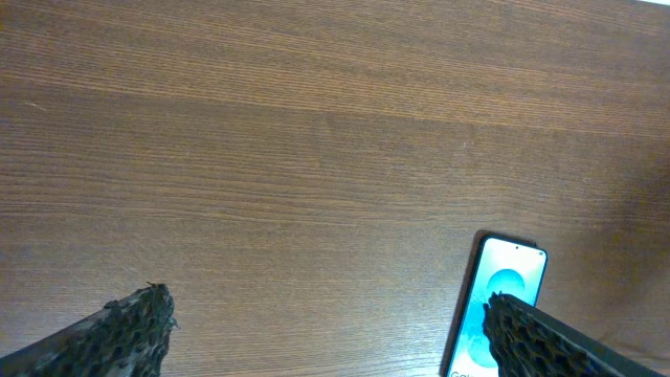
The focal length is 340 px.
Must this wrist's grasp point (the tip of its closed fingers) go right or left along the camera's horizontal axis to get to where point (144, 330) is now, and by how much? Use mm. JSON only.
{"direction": "left", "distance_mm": 46}

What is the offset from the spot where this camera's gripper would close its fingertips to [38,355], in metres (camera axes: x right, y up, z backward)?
(-0.050, 0.005, 0.037)

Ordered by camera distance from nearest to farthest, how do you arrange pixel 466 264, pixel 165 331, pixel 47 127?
pixel 165 331 → pixel 47 127 → pixel 466 264

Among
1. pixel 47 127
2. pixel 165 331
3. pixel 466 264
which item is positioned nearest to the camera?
pixel 165 331

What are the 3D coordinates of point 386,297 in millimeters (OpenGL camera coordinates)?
(50, -106, -332)

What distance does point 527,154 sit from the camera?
0.35 metres

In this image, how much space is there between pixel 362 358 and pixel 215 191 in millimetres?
213

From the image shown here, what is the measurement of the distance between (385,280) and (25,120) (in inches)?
13.30

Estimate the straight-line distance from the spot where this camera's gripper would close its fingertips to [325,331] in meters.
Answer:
0.25

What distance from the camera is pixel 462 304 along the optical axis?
34.6 cm

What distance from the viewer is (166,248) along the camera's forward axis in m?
0.29

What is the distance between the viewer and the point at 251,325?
31.0 centimetres

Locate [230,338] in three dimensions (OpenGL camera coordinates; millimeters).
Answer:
(-95, -136, -307)

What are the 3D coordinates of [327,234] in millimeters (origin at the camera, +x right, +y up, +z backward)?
(-8, -42, -320)

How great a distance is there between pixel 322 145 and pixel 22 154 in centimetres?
24.6

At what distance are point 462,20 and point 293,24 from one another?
0.549 feet

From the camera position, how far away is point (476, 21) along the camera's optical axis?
1.110 feet

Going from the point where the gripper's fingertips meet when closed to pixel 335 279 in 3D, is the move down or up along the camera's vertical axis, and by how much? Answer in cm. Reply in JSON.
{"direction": "down", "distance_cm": 5.1}

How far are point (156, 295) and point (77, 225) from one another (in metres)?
0.26

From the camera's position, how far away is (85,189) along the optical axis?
0.28m

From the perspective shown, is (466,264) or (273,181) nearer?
(273,181)

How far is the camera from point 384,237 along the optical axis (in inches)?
12.97

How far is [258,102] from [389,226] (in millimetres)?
169

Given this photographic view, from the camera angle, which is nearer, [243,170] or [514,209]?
[243,170]

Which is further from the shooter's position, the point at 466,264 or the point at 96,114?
the point at 466,264

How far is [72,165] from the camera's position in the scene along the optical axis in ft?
0.92

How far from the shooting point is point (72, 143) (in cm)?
27.9
